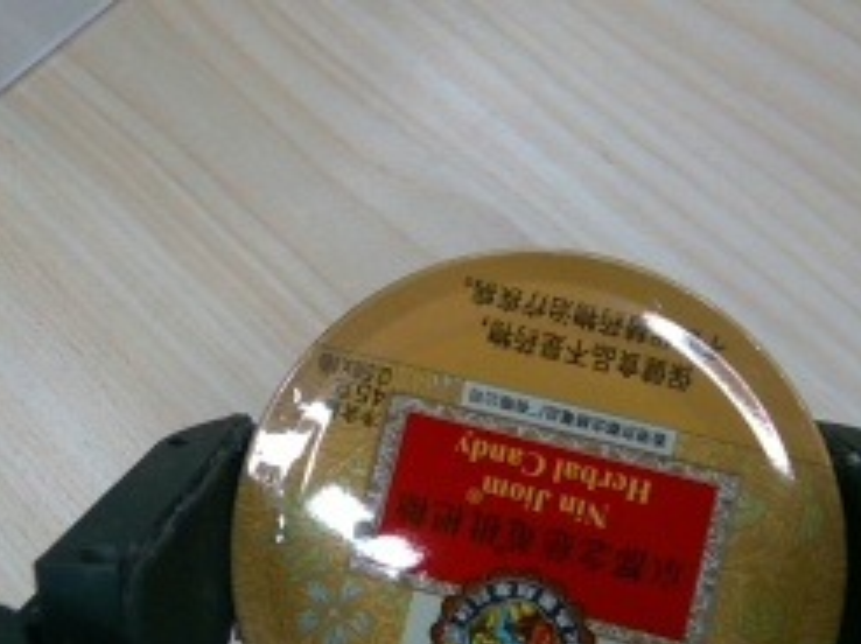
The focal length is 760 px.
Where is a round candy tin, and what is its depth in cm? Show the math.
Location: (537, 540)
Opposite edges: (236, 546), (841, 546)
Size in pixels = 841 − 236 = 605 px
True size ≈ 6.0 cm
Distance from the camera = focal length × true size ÷ size in pixels = 760 × 6.0 ÷ 605 = 7.5 cm
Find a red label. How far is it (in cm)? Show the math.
Location: (512, 502)
Opposite edges: (389, 486), (701, 564)
Size in pixels = √((701 − 389)² + (564 − 486)²) = 322 px
True size ≈ 3.2 cm
Distance from the camera = focal length × true size ÷ size in pixels = 760 × 3.2 ÷ 322 = 7.6 cm
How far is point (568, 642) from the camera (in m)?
0.075
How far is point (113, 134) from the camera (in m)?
0.180
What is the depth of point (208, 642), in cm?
7.7
